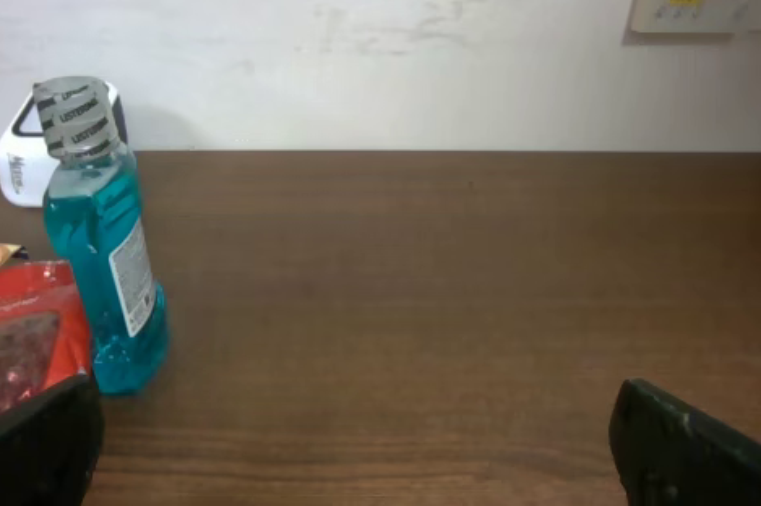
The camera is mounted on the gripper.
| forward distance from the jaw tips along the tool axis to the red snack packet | 15.8 cm. |
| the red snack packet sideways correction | Left 18.9 cm. |
